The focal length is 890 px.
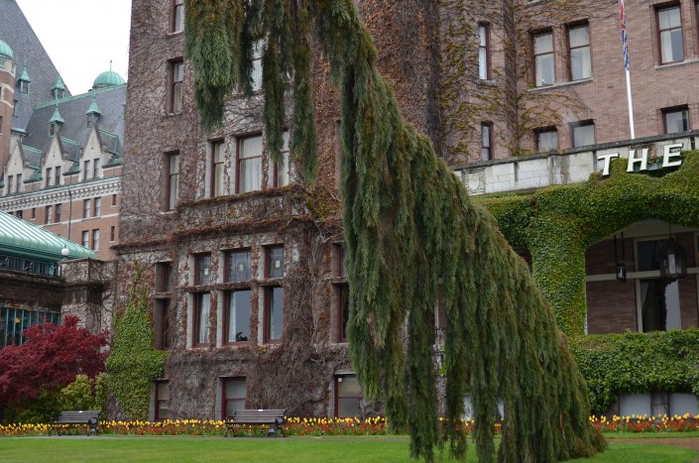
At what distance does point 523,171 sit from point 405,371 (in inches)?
610

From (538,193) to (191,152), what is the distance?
15060 millimetres

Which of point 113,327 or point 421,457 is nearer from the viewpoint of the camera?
point 421,457

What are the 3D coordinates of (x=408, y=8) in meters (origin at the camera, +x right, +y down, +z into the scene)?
(2.13, -8.00, 31.73)

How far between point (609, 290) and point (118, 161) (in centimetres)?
5695

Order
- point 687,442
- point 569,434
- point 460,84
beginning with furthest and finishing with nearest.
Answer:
point 460,84, point 687,442, point 569,434

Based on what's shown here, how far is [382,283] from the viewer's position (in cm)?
1132

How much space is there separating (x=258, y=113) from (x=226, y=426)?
12.8 metres

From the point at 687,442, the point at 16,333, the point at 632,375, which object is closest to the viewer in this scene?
the point at 687,442

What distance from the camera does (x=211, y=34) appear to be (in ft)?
34.4

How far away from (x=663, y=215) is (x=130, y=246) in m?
20.5

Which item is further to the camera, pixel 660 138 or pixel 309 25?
pixel 660 138

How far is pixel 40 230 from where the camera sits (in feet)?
152

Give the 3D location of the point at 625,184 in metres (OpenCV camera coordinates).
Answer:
(7.51, -1.27, 23.99)

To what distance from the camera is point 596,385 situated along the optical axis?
2344 cm

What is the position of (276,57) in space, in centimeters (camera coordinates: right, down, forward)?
(-97, -231, 1179)

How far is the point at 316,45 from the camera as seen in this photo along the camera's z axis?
491 inches

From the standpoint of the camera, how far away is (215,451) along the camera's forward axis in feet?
55.0

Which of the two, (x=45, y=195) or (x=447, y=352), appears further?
(x=45, y=195)

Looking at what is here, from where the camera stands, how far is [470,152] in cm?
3103

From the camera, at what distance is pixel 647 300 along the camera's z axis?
94.5 feet

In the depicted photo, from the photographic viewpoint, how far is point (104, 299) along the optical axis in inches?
1607

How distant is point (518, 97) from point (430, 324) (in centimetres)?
2250
